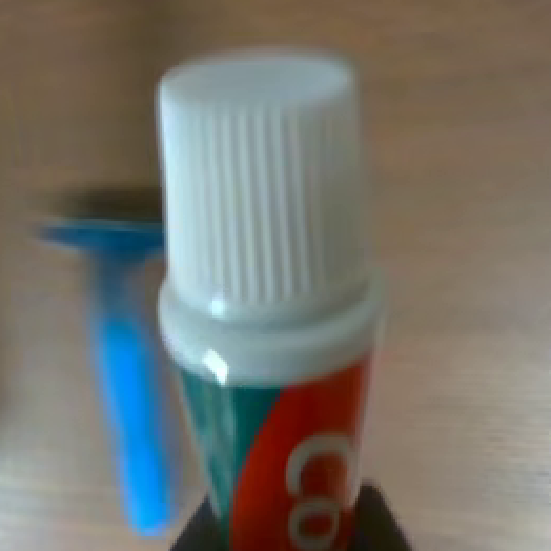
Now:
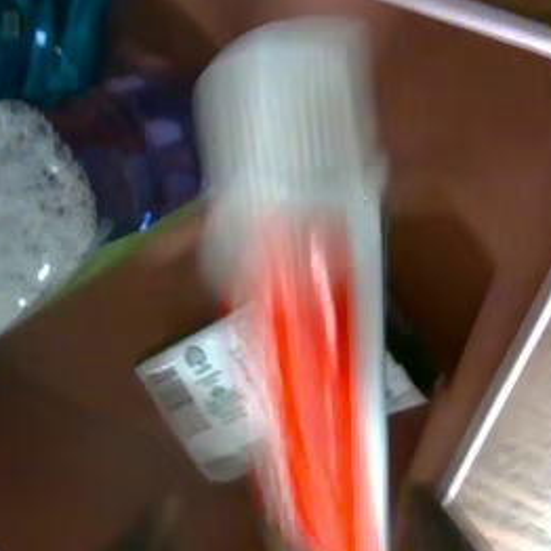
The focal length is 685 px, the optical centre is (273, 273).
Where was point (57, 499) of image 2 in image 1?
out of view
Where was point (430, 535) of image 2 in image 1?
on the gripper
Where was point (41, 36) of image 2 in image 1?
out of view
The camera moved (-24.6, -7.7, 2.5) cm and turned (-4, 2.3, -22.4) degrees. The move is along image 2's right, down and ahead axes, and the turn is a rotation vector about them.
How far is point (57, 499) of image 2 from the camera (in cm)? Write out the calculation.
In image 1: out of view, so can't triangulate
Depth ≈ 23.7 cm
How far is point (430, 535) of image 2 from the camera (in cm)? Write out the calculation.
In image 1: it moves with the camera, so can't triangulate
Depth ≈ 7.6 cm
